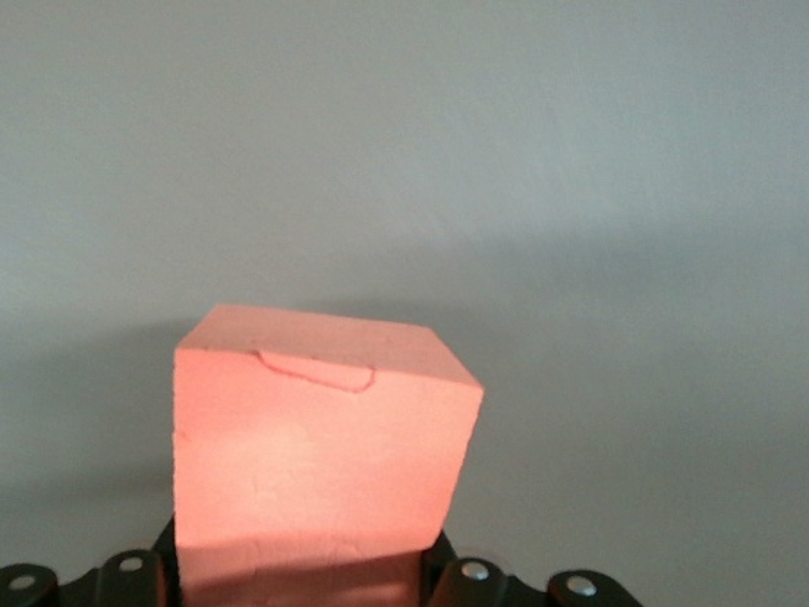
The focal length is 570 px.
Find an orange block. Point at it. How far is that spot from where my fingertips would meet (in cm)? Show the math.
Where the fingertips would meet: at (308, 537), depth: about 16.4 cm
Orange block: at (321, 427), depth: about 11.5 cm
Ahead = object depth - fingertip depth = 11.5 - 16.4 = -4.9 cm
Right of the fingertips: about 0.6 cm
Down from the fingertips: about -4.1 cm
Total distance = sqrt(ahead^2 + right^2 + down^2) = sqrt((-4.9)^2 + 0.6^2 + (-4.1)^2) = 6.4 cm
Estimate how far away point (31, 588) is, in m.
0.105
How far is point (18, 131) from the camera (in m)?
0.203
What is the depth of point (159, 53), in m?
0.207
